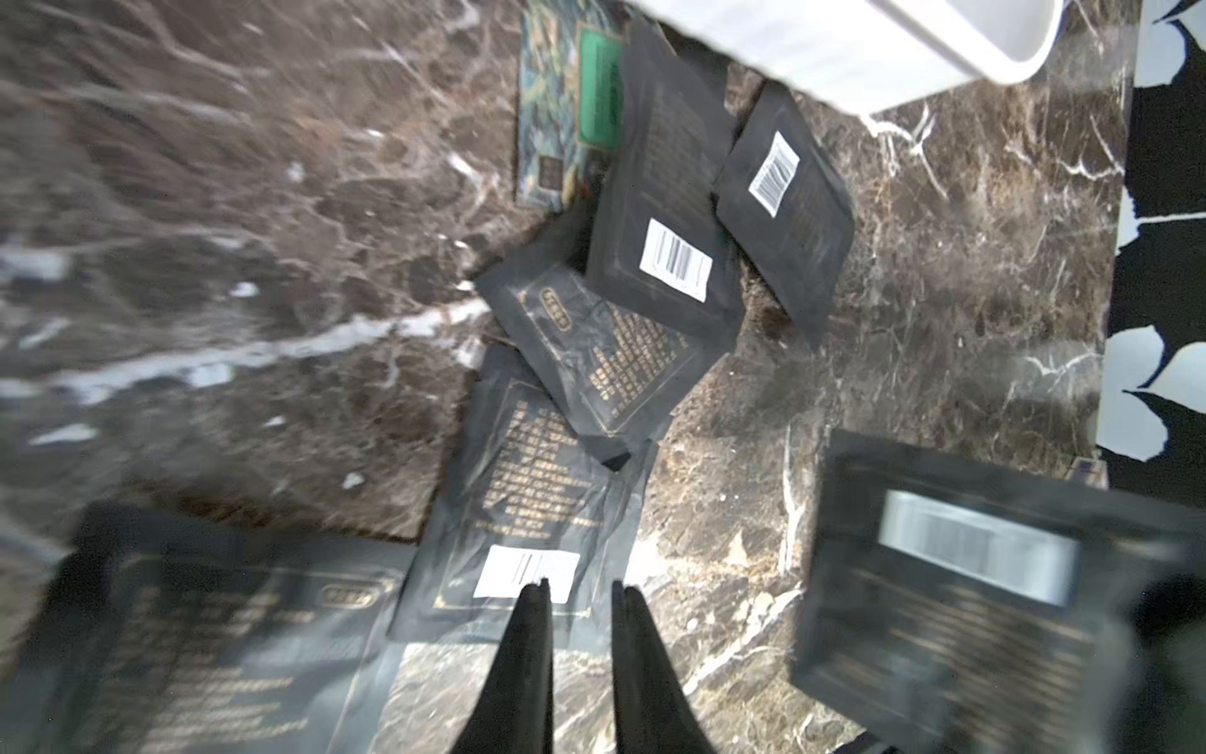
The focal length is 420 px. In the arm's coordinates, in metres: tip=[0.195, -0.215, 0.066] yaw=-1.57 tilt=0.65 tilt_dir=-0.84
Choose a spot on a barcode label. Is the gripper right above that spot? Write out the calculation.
Barcode label: at (509, 567)
Going straight down, the gripper lands at: (515, 521)
Gap right in the picture ~ -0.002 m
Gap up in the picture ~ -0.015 m
Picture right, in the arm's axes = (cos(yaw), sin(yaw)) = (cos(-1.57), sin(-1.57)) = (0.001, -1.000)
Picture up, in the arm's axes = (-sin(yaw), cos(yaw)) = (1.000, 0.001)
Move = gap right * picture right + gap up * picture up = -0.002 * (0.001, -1.000) + (-0.015) * (1.000, 0.001) = (-0.015, 0.002) m
New position = tip + move = (0.195, -0.215) + (-0.015, 0.002) = (0.180, -0.213) m
Length of the move = sqrt((-0.015)**2 + 0.002**2) = 0.015 m
Lined up (within 0.02 m)? 0.015 < 0.02, so yes
